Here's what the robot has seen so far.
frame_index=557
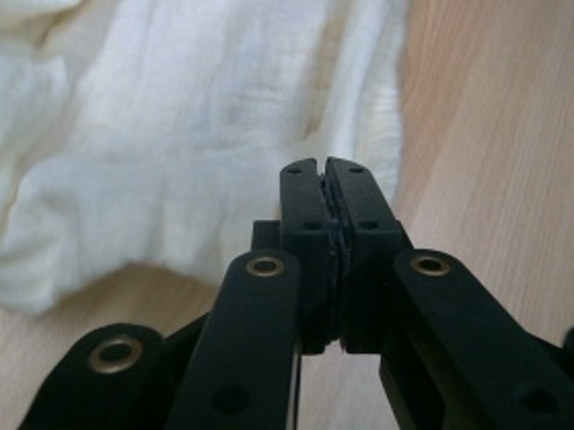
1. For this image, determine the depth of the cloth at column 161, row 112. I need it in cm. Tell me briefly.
15.9 centimeters or so.
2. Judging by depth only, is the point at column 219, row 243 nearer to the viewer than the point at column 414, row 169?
yes
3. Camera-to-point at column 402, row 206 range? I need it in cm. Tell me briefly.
16.7 centimeters or so.
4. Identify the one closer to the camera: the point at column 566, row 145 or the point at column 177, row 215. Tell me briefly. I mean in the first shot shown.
The point at column 177, row 215 sits closer.
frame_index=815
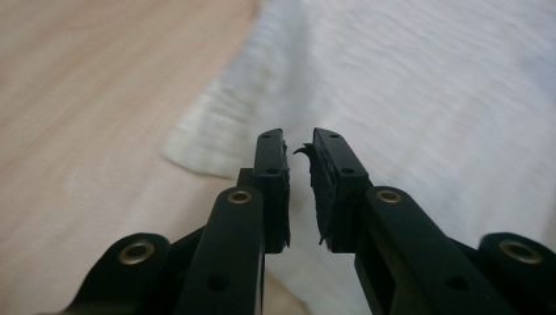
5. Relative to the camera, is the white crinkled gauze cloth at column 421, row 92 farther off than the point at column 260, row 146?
yes
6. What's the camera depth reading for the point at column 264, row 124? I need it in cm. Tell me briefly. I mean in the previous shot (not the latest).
About 16.4 centimeters.
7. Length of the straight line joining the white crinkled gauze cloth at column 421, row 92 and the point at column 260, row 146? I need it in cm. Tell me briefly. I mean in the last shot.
11.2 centimeters or so.
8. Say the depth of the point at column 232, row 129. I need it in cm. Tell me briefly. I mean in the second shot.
The depth is 15.1 centimeters.
